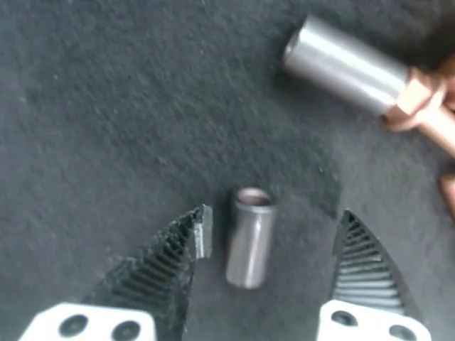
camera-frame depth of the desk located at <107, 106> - 11 cm.
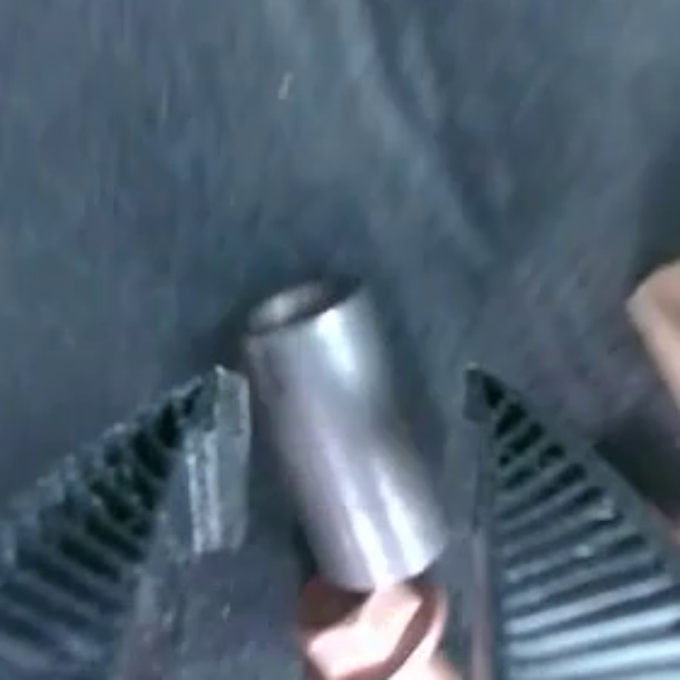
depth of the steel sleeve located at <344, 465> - 13 cm.
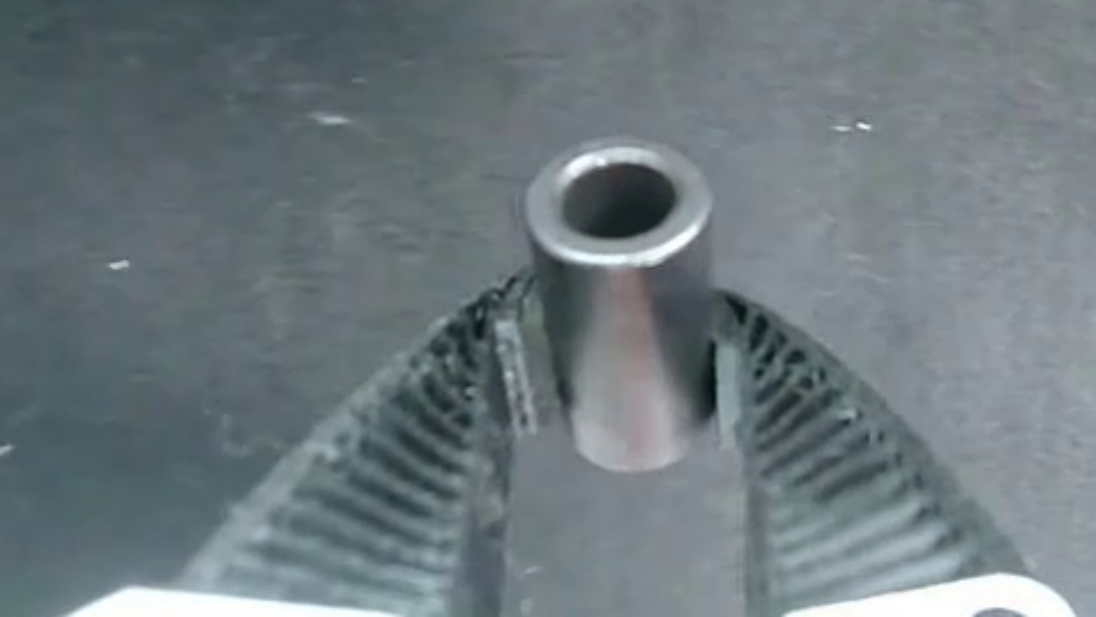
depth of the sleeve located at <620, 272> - 10 cm.
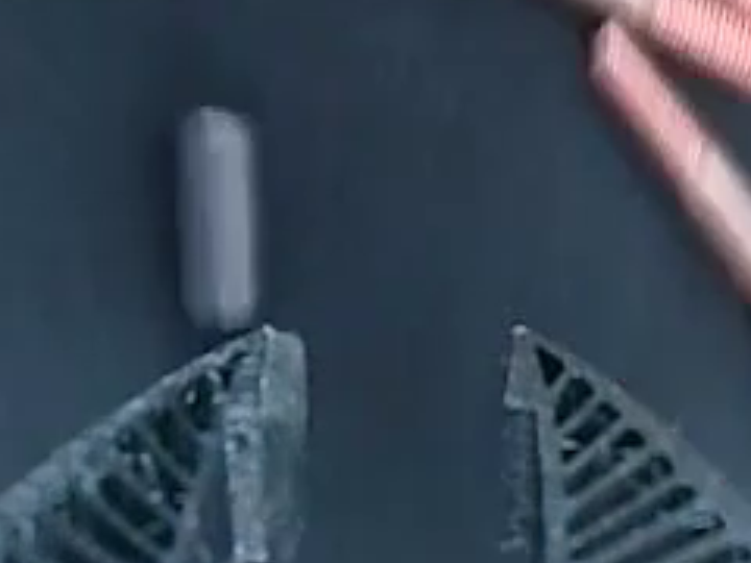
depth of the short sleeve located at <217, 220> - 26 cm.
